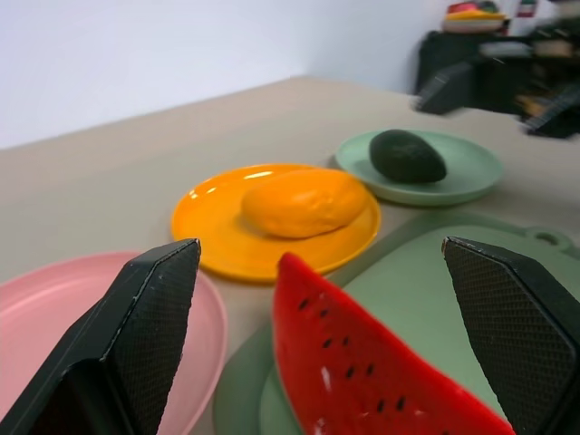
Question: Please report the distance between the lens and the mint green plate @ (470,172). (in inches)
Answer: 16.7 inches

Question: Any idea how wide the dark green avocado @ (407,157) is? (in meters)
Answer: 0.078 meters

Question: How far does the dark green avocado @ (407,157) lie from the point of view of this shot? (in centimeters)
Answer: 38.0 centimeters

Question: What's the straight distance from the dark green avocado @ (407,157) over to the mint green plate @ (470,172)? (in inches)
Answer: 4.0 inches

